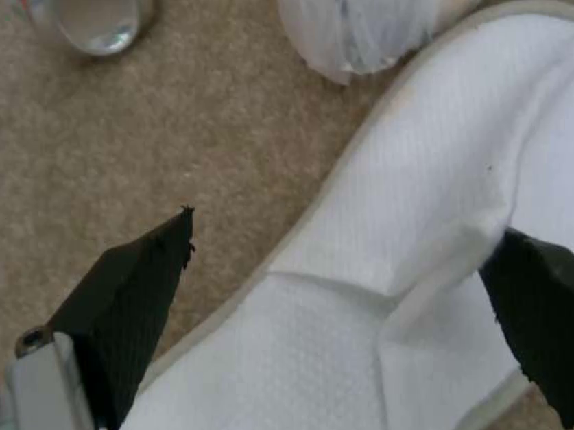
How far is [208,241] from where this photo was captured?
0.180m

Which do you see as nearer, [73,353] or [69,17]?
[73,353]

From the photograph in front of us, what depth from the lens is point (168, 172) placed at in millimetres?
198

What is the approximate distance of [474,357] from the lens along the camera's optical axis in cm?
12.5

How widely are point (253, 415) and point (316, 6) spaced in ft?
0.430

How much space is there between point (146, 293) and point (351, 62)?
0.395 ft

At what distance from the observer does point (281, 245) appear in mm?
169

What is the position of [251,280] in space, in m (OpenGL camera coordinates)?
(-0.018, -0.025, -0.169)

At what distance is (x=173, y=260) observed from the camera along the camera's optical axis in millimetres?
110

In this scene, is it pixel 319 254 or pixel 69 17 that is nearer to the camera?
pixel 319 254

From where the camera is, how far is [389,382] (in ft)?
0.396

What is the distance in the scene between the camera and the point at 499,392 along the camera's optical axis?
0.127 meters

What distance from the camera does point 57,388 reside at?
0.063 m

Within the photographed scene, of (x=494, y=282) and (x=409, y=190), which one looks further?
(x=409, y=190)

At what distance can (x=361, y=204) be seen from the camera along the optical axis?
135mm

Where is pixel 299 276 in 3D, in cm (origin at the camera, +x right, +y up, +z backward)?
(0.5, -1.9, -13.7)

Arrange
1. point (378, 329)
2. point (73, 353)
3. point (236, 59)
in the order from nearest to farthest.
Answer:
point (73, 353) < point (378, 329) < point (236, 59)

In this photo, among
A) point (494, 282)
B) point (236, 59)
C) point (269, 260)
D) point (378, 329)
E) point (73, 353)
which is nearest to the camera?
point (73, 353)

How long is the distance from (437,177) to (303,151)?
77 mm

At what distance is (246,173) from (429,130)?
0.098 metres

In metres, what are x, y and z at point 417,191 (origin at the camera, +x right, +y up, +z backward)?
(0.051, 0.007, -0.129)

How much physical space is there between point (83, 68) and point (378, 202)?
216mm

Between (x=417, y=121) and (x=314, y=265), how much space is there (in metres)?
0.062
